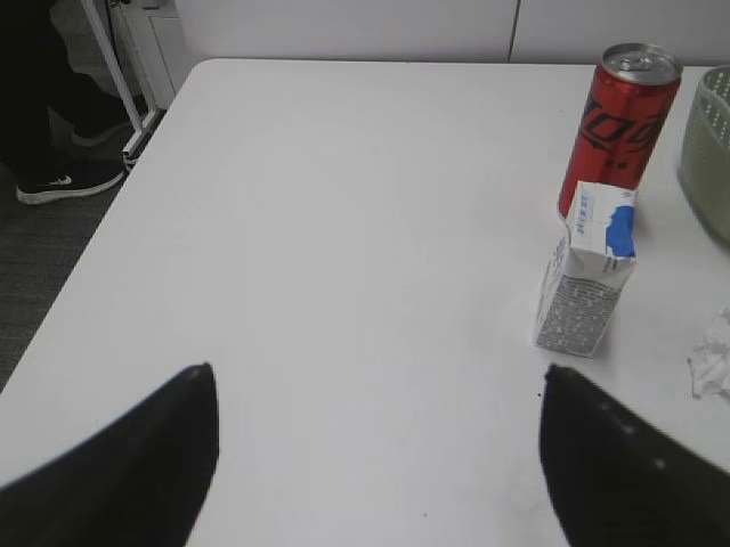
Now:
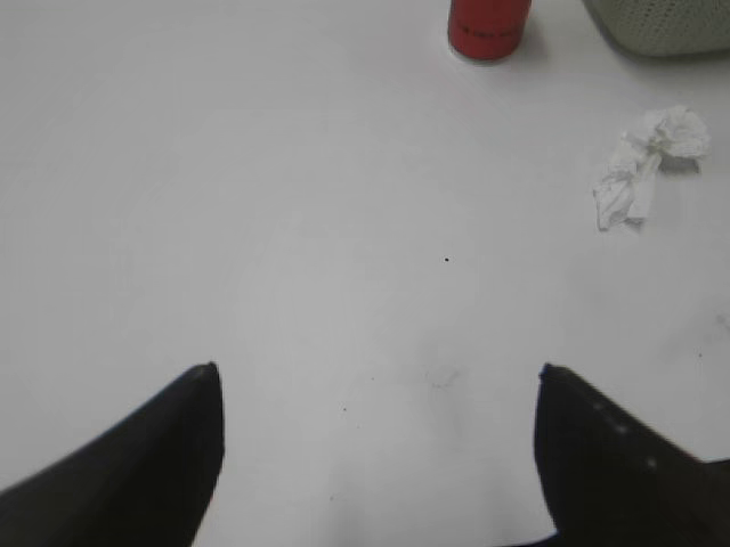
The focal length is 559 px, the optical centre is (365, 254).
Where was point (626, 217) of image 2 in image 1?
[721, 388]
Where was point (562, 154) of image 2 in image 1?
[658, 321]
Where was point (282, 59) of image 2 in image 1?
[409, 205]
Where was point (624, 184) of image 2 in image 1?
[719, 356]
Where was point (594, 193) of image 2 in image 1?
[689, 361]
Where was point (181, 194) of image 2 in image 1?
[307, 295]
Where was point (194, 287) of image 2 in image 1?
[302, 374]
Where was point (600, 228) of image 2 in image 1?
[694, 394]
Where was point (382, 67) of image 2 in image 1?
[494, 223]
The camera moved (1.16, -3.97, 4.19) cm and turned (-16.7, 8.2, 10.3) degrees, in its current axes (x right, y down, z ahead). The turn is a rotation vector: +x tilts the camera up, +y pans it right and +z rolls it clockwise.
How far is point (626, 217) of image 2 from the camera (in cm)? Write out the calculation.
Match in image 1: (721, 388)
Lens distortion: small
Without the rotation = (721, 388) rotated by (16.7, -8.2, -10.3) degrees = (617, 166)
Parallax in y = 166 − 217 = -51 px
Pixels from centre = 166 − 254 = -88 px
Depth = (focal length × move down − pixels from centre × move ahead) ÷ parallax = (559 × (-3.97) − (-88) × 4.19) ÷ (-51) = (-2219.23 − (-368.72)) ÷ (-51) = -1850.51 ÷ (-51) = 36.3 cm
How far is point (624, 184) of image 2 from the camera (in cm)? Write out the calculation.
Match in image 1: (719, 356)
Lens distortion: small
Without the rotation = (719, 356) rotated by (16.7, -8.2, -10.3) degrees = (614, 137)
Parallax in y = 137 − 184 = -47 px
Pixels from centre = 137 − 254 = -117 px
Depth = (focal length × move down − pixels from centre × move ahead) ÷ parallax = (559 × (-3.97) − (-117) × 4.19) ÷ (-47) = (-2219.23 − (-490.23)) ÷ (-47) = -1729 ÷ (-47) = 36.8 cm
